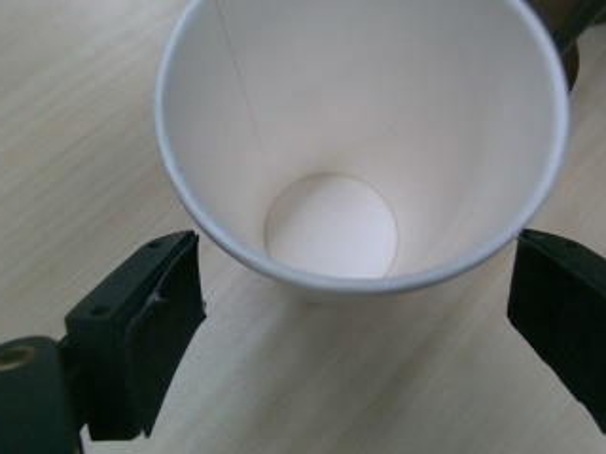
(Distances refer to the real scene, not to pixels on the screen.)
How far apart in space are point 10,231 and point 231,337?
0.112m

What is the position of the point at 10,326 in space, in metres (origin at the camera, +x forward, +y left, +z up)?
(0.175, 0.122, -0.042)

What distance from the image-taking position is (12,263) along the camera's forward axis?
183 millimetres

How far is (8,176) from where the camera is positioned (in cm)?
19.6

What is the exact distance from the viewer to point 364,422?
0.162m

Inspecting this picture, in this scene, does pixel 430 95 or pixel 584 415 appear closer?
pixel 430 95

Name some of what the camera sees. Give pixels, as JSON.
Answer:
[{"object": "cup", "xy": [356, 142]}]

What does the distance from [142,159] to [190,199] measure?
0.136 meters

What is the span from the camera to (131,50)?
0.221 metres

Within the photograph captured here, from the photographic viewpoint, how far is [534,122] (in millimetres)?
93

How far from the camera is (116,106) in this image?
0.687 ft

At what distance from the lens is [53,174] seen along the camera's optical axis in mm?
196

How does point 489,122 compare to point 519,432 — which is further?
point 519,432

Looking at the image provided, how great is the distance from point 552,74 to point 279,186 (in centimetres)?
11.9

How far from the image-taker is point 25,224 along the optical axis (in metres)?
0.188

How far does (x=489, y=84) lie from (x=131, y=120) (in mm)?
169

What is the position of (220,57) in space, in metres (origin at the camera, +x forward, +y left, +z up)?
(0.106, 0.021, 0.044)

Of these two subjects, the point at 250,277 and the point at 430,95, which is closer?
the point at 430,95
